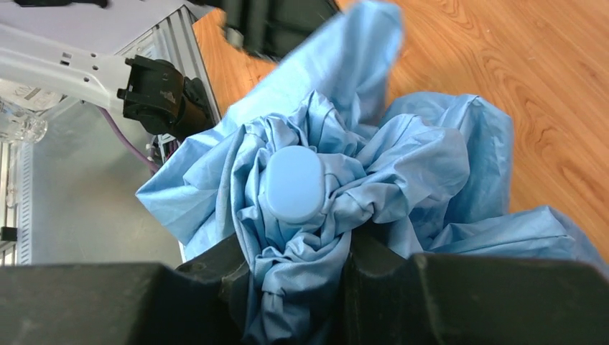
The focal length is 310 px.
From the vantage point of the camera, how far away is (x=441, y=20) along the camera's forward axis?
1.400 feet

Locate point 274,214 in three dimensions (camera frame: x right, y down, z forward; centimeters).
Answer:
(-0.8, 1.3, 9.1)

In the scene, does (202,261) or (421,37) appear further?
(421,37)

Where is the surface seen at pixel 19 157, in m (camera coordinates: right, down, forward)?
(-0.657, -0.030, 0.711)

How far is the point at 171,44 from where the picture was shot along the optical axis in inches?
24.62

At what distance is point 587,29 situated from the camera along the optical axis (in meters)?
0.356

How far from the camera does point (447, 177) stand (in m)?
0.122

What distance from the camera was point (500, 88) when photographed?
0.371m

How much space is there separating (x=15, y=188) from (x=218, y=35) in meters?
0.570

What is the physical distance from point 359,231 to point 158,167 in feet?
1.678

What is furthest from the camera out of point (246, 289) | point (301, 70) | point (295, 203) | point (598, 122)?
point (598, 122)

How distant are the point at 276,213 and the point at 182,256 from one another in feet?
1.391

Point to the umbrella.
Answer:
(401,165)

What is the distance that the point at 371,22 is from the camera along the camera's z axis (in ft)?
0.567

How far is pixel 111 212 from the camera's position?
54.7 cm

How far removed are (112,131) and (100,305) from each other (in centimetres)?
69.5

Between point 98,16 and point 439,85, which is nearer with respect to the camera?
point 439,85

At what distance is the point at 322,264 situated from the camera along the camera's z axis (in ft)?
0.280
